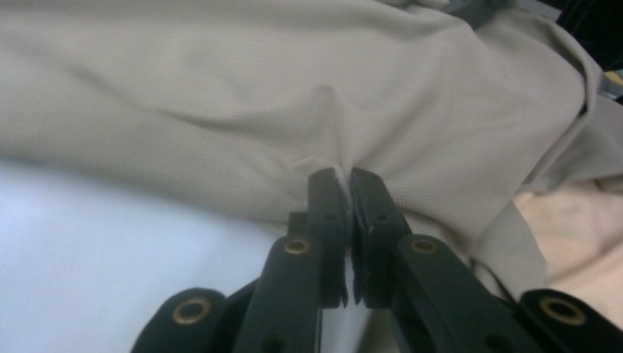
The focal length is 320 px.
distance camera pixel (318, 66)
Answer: approximately 0.144m
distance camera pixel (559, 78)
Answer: approximately 0.154m
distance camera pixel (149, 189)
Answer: approximately 0.115m
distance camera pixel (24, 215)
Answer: approximately 0.110m
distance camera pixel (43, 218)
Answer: approximately 0.111m
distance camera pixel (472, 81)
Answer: approximately 0.144m
